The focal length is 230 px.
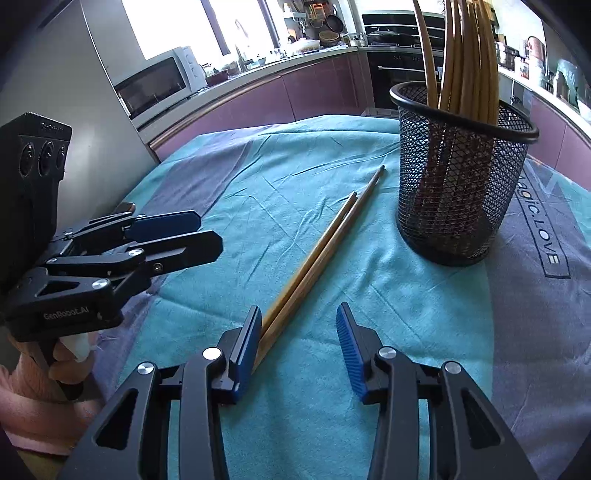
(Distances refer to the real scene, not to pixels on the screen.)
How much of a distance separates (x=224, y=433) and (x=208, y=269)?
0.123m

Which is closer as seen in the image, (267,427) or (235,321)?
(267,427)

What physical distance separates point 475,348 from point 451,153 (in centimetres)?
10.2

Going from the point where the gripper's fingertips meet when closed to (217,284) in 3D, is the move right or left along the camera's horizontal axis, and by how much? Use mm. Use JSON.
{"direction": "left", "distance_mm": 60}

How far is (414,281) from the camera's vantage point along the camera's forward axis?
0.407ft

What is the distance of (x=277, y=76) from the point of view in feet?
2.617

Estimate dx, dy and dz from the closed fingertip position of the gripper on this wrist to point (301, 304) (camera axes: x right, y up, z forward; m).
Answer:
(0.002, 0.007, 0.006)

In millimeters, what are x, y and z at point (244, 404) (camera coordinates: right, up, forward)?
(-29, -83, 104)

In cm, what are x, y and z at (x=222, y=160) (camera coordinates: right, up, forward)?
(-10.1, 13.1, 28.2)

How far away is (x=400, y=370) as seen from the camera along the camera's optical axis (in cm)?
6.4

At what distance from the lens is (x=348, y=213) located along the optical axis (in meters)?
0.165

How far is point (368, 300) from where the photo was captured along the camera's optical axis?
0.126m

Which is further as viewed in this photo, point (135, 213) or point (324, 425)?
point (135, 213)

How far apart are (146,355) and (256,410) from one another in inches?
3.99

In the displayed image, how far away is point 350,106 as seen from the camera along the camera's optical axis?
1.653 m

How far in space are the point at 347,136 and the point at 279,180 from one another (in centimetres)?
10.2

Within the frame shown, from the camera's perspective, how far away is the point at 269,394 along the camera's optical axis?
0.106 metres

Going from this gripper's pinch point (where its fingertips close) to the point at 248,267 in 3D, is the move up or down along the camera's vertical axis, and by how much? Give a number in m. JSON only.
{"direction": "up", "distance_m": 0.027}

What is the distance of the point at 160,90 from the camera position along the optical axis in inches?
21.97

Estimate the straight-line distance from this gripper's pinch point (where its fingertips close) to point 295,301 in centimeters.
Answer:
1.0

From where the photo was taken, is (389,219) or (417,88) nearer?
(417,88)

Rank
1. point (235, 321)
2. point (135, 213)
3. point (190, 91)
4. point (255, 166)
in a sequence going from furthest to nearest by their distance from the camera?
point (190, 91), point (135, 213), point (255, 166), point (235, 321)

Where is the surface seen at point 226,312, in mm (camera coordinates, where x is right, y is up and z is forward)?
(-47, -39, 145)

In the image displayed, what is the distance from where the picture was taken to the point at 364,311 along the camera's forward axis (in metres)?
0.123

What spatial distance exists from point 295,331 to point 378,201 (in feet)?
0.391

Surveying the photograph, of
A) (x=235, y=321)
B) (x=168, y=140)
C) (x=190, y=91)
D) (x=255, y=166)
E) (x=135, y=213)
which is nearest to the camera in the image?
(x=235, y=321)

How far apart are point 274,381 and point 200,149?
41.8 centimetres
